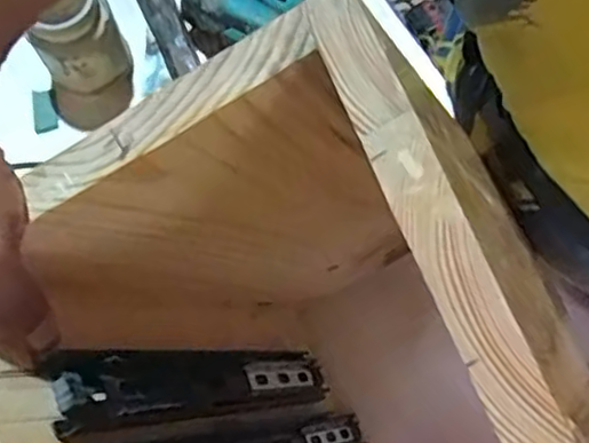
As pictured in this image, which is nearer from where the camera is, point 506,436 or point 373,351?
point 506,436

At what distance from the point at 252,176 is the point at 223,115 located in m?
0.06

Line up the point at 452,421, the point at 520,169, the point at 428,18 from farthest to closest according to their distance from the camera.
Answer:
1. the point at 428,18
2. the point at 452,421
3. the point at 520,169

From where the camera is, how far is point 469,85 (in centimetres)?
45.2

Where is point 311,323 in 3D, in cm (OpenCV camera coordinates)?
(1.4, 7.9, 57.1)

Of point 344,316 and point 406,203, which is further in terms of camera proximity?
point 344,316

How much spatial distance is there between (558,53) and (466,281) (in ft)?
0.50

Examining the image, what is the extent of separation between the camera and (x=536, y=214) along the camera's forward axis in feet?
1.41

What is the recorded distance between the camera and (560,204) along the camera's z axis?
1.334 ft

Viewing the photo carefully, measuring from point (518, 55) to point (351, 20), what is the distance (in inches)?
5.82

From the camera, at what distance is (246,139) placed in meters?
0.28

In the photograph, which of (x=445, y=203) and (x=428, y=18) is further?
(x=428, y=18)

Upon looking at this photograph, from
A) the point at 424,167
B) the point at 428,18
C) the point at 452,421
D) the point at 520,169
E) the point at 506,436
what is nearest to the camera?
the point at 506,436

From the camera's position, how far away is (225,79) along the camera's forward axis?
0.836ft

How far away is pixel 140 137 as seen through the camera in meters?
0.27

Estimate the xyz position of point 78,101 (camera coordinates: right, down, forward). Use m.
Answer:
(-0.177, -0.098, 0.633)

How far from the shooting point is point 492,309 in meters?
0.21

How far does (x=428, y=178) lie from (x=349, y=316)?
1.190ft

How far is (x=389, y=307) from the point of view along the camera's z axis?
572 millimetres

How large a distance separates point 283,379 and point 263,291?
0.191ft

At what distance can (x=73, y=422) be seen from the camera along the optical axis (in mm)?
301

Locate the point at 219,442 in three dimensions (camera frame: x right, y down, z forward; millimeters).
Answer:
(-38, 112, 377)

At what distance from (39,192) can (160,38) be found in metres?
0.37
